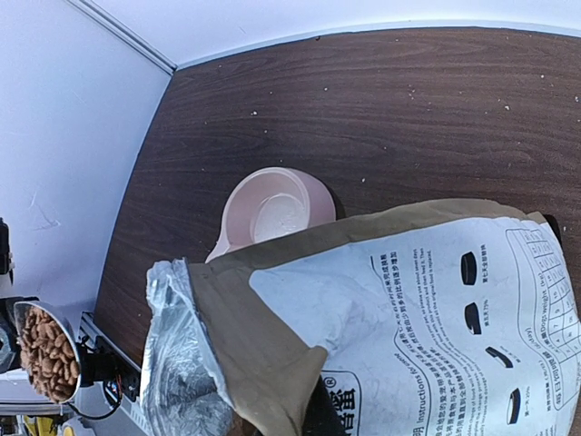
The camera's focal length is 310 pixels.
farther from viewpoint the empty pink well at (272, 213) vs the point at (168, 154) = point at (168, 154)
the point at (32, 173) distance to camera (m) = 0.516
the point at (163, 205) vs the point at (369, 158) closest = point at (369, 158)
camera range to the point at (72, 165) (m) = 0.603
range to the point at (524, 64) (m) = 0.320
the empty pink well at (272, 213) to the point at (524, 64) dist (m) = 0.439
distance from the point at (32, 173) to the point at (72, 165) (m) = 0.107
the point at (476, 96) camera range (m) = 0.348
